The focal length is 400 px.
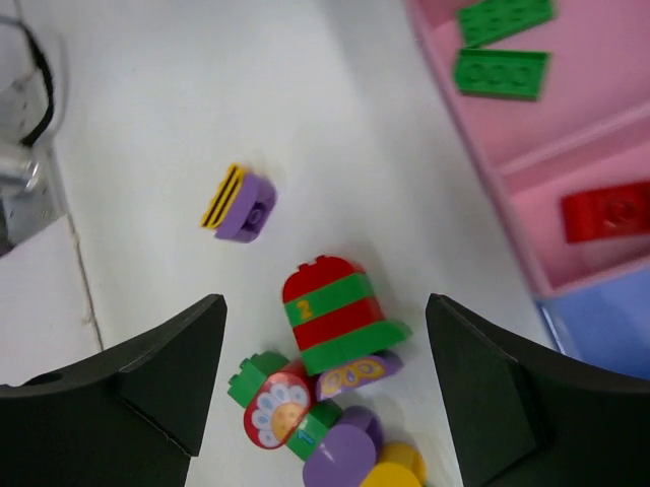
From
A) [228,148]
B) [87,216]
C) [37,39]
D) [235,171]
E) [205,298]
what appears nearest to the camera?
[205,298]

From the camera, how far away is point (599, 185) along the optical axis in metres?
0.264

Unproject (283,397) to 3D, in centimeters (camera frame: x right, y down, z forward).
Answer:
(-3.5, 10.8, 28.7)

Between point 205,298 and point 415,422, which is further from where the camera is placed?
point 415,422

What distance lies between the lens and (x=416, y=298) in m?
0.304

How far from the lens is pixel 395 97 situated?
32.6cm

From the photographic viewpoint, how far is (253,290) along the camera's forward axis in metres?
0.355

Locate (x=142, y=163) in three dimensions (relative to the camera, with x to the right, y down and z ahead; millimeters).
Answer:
(-200, -89, 419)

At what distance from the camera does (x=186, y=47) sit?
41.4 cm

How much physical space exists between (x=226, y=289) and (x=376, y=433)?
0.178m

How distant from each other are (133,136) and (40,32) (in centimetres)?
23.6

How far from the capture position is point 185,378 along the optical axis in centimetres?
10.8

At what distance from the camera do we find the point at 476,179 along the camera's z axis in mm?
297

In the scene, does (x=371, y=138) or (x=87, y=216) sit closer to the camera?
(x=371, y=138)

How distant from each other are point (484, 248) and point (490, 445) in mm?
216

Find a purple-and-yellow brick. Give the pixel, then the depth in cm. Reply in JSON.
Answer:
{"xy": [242, 206], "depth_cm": 33.3}

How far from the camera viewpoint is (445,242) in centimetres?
30.0

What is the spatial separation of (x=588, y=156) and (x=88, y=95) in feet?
1.664
